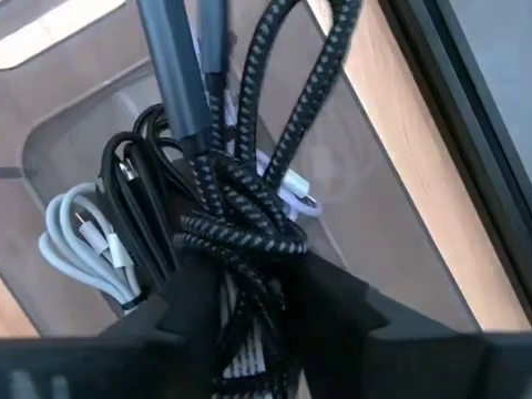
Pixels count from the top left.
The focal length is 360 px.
Measured at the fingertips, my distance to the bin at (7, 132) is 0.15 metres.
